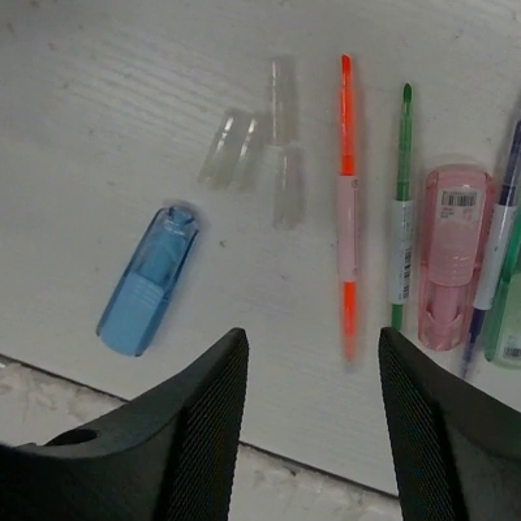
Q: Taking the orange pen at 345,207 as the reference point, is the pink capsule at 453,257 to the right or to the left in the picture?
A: right
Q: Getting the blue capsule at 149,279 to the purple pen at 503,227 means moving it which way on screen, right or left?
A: right
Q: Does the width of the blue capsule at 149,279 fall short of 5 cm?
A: yes
